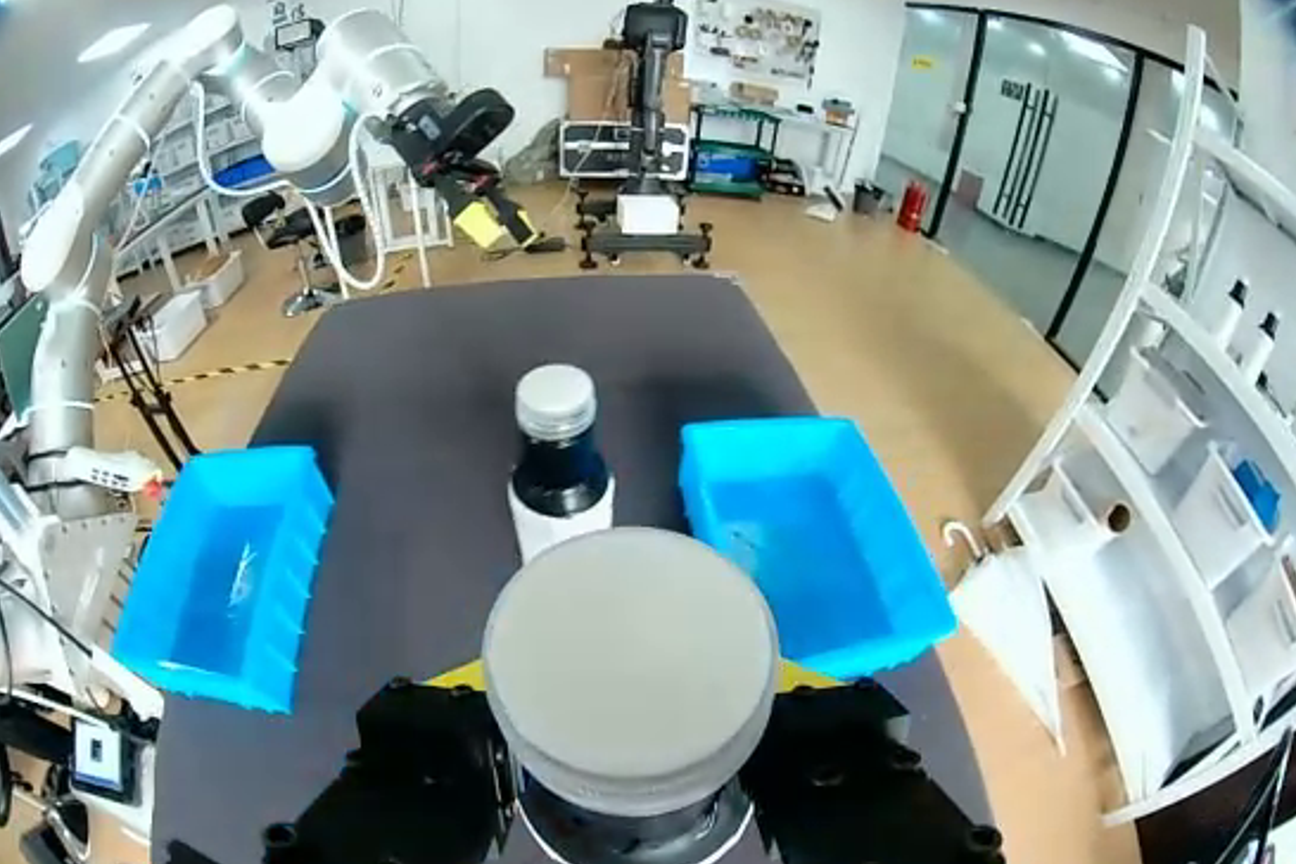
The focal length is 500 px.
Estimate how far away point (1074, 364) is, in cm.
239.2
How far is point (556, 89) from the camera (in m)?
3.005
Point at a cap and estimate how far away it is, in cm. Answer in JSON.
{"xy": [554, 397], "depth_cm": 24.6}
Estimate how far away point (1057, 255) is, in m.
2.333
